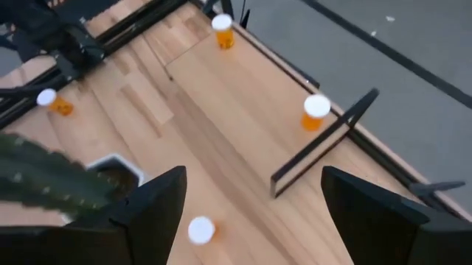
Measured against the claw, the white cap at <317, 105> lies right.
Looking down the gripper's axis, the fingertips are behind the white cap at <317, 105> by 31.5 cm.
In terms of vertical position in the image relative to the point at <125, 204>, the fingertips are further up.
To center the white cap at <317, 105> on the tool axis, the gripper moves 13.6 cm right and 4.5 cm down.
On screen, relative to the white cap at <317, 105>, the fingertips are lower.
